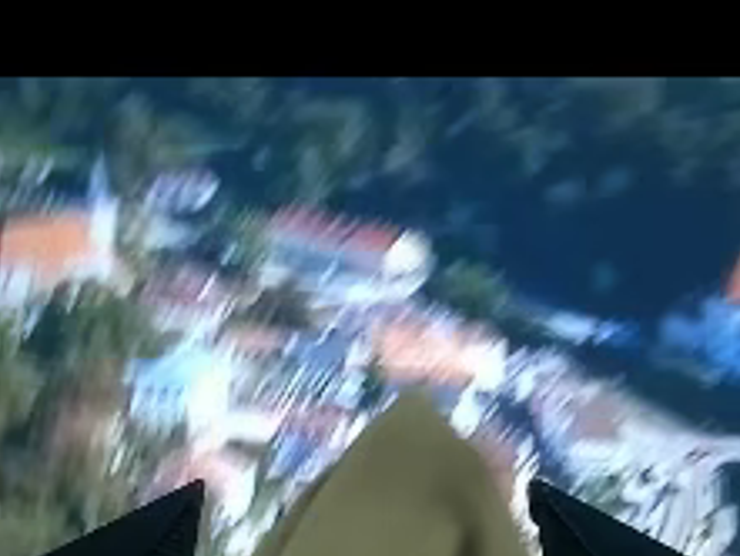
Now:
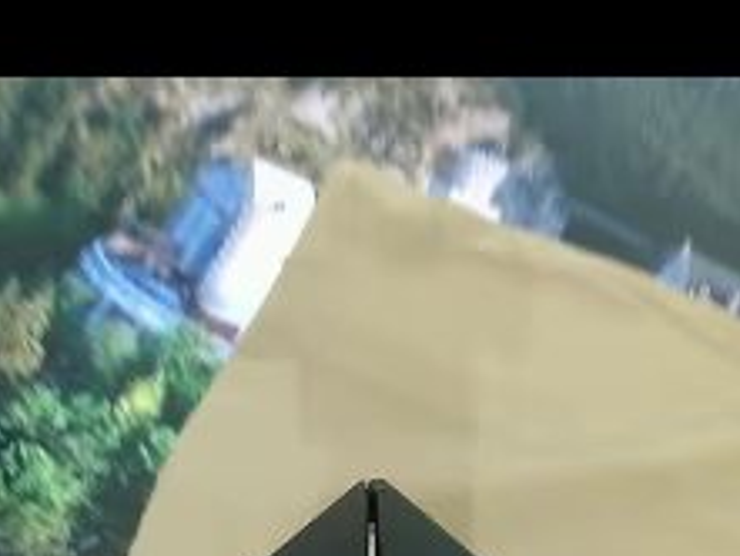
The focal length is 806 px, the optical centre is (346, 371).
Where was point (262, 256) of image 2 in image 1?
out of view
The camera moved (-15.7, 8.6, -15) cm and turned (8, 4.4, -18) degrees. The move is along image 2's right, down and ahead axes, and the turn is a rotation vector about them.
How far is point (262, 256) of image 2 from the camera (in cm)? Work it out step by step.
In image 1: out of view, so can't triangulate
Depth ≈ 42.2 cm
